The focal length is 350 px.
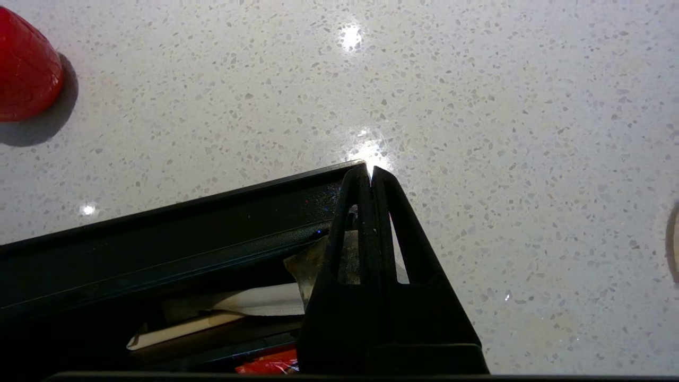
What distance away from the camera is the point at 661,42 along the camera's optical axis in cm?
22.6

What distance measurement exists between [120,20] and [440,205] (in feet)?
0.917

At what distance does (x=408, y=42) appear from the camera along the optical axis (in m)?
0.242

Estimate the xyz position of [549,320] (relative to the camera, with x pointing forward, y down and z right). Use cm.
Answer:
(20.6, 7.4, 12.7)

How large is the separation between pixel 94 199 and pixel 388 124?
21.4cm

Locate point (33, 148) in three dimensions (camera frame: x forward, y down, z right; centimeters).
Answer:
(25.5, -3.7, -22.9)

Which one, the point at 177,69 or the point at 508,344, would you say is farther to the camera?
the point at 177,69

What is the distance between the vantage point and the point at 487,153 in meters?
0.225

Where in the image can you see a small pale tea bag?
(303, 262)

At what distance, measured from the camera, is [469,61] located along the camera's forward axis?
0.236m

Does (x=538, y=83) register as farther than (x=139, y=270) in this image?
Yes

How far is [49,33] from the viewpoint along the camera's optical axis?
0.269m

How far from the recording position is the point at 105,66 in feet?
0.856

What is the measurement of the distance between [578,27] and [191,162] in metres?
0.283

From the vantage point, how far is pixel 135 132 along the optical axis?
9.87 inches

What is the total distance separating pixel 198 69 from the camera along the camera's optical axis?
0.254m

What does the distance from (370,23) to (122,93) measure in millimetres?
191

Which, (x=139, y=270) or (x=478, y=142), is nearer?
(x=139, y=270)
